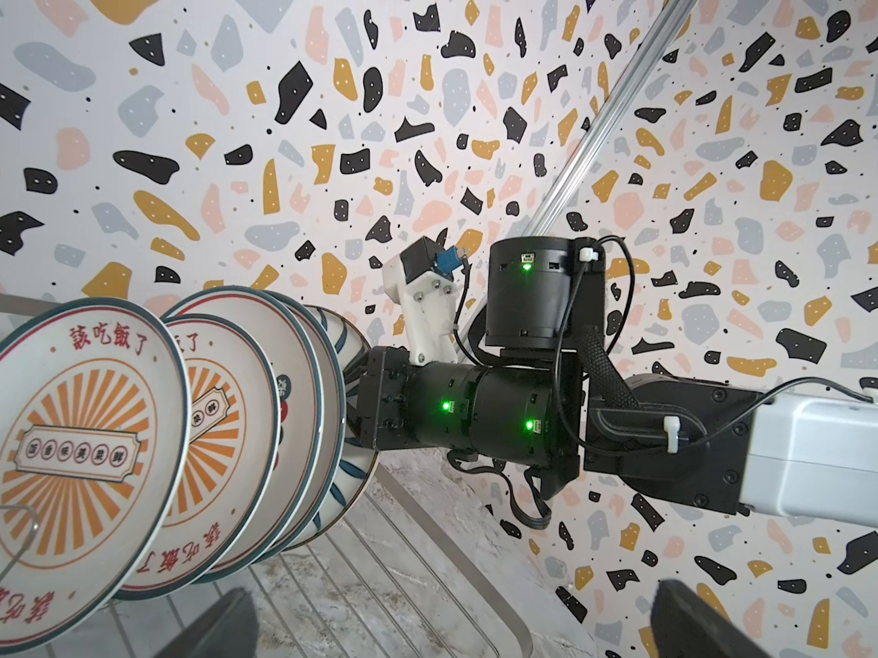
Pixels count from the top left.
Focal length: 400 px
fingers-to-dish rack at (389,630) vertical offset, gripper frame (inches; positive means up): -11.2
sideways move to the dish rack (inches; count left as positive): +2.3
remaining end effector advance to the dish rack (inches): 7.3
